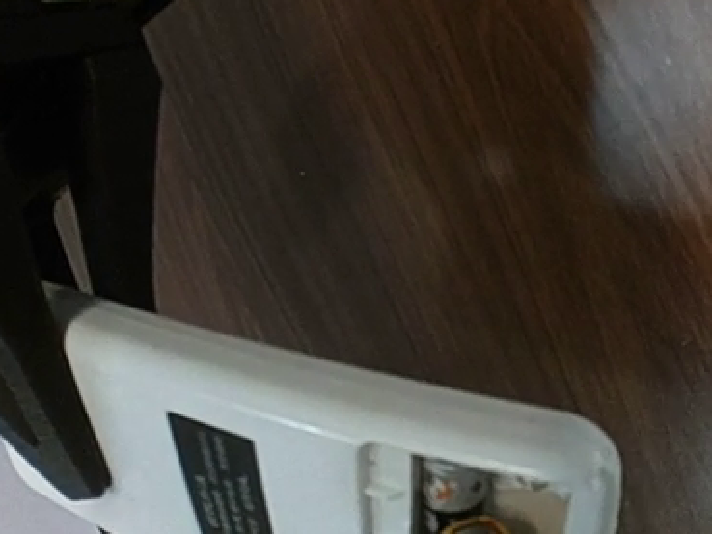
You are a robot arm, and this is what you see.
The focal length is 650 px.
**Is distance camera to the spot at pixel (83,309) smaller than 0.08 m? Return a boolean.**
false

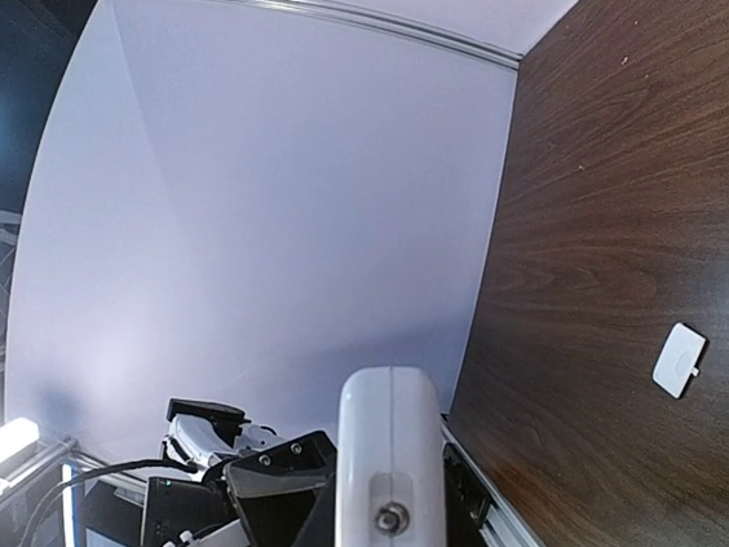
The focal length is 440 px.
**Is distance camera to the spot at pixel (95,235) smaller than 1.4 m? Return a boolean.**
true

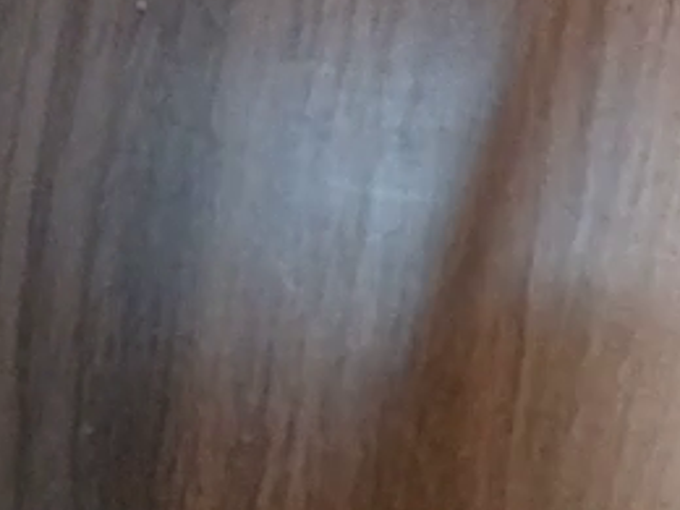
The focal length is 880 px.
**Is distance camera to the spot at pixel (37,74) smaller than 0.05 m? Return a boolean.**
false

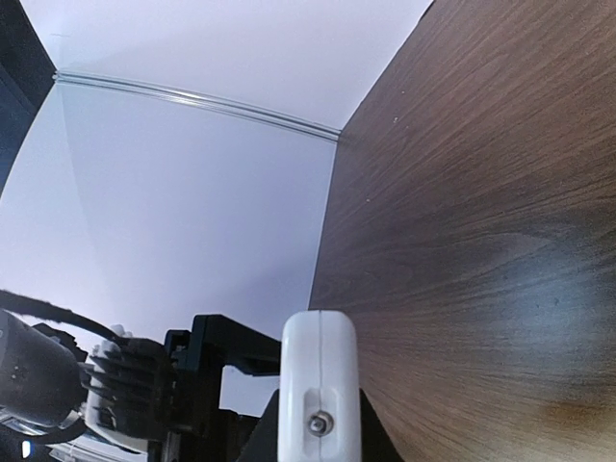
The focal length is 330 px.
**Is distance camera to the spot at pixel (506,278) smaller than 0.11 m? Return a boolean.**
false

